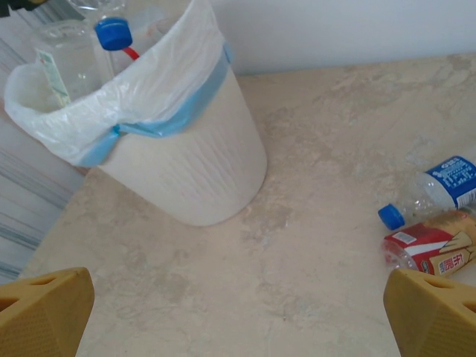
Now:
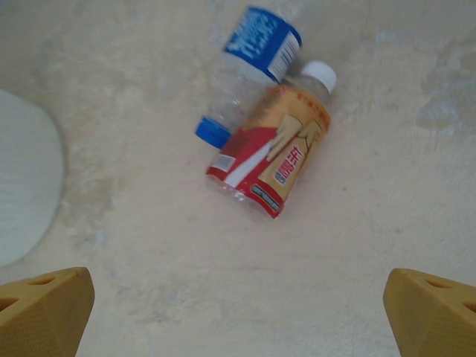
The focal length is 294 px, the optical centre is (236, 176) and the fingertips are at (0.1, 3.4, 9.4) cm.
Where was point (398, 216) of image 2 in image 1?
out of view
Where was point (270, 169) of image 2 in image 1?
[438, 258]
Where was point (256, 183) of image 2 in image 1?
[426, 261]
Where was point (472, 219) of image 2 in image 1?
out of view
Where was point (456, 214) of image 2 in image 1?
out of view
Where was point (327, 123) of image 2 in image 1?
out of view
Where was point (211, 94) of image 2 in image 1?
[404, 194]
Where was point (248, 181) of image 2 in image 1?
[422, 257]
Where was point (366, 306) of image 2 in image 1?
out of view
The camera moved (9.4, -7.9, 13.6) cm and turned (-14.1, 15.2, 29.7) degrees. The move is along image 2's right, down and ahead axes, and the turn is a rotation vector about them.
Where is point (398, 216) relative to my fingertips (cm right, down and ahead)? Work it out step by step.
Match in image 1: out of view, so can't triangulate
Estimated depth: about 22.4 cm
Right of the camera: about 12.5 cm
Down from the camera: about 3.1 cm
From the fingertips = (right, down, depth) - fingertips = (12.5, 3.1, 22.4) - (0.1, 3.4, 9.4) = (12.4, -0.3, 13.0) cm
Between the fingers? no
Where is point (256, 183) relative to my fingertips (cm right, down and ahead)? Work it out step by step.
Match in image 1: (426, 261)
Lens distortion: small
With the camera's turn undone = (426, 261) rotated by (14.1, -15.2, -29.7) degrees = (329, 111)
Parallax in x = 329 - 256 = 73 px
Pixels from centre = 329 - 236 = 93 px
Depth = (focal length * move right - pixels from centre * move ahead) / parallax = (294 * 9.4 - 93 * 13.6) / 73 = (2763.6 - 1264.8) / 73 = 1498.8 / 73 = 20.5 cm
Right of the camera = (x - centre x) * depth / focal length = (256 - 236) * 20.5 / 294 = 1.4 cm
Down from the camera = (y - centre y) * depth / focal length = (183 - 176) * 20.5 / 294 = 0.5 cm
From the fingertips = (right, down, depth) - fingertips = (1.4, 0.5, 20.5) - (0.1, 3.4, 9.4) = (1.3, -2.9, 11.1) cm
Between the fingers? no
